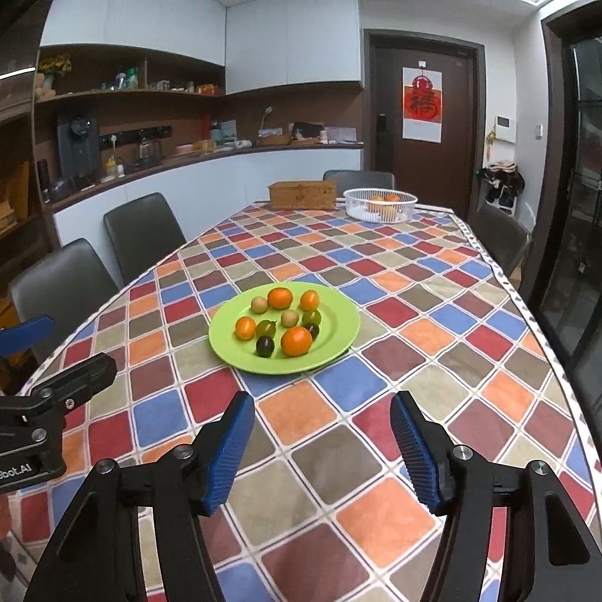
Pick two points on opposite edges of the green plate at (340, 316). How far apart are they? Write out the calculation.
Real size ≈ 21.9 cm
Opposite edges: (209, 333), (359, 323)
Size in pixels = √((359 − 209)² + (333 − 323)²) = 150 px
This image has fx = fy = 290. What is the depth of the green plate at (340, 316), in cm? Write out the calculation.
Distance from the camera = focal length × real size / size in pixels = 290 × 21.9 / 150 = 42.3 cm
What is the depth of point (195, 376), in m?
0.348
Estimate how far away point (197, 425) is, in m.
0.286
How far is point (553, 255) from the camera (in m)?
1.454
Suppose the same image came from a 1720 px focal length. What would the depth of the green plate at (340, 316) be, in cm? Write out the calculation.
Distance from the camera = focal length × real size / size in pixels = 1720 × 21.9 / 150 = 251.1 cm
